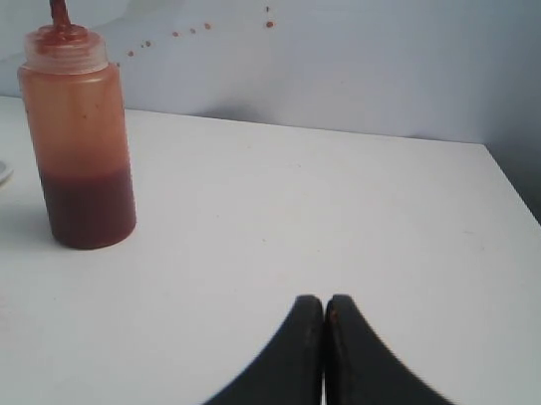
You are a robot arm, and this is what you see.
How much should the claw move across and up or down to aim at the bottle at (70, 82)? [centimeters] 17.8 centimeters left, then 4.1 centimeters up
How far is the red sauce at (92, 209) beyond where the jaws currently end, along the gripper axis? [centimeters] about 29.2 centimeters
Ignoring left-right and up-down, how far ahead of the fingers along the tool axis is the bottle? [centimeters] about 27.4 centimeters
Which way is the red sauce at (92, 209), left or right of the gripper jaws? left
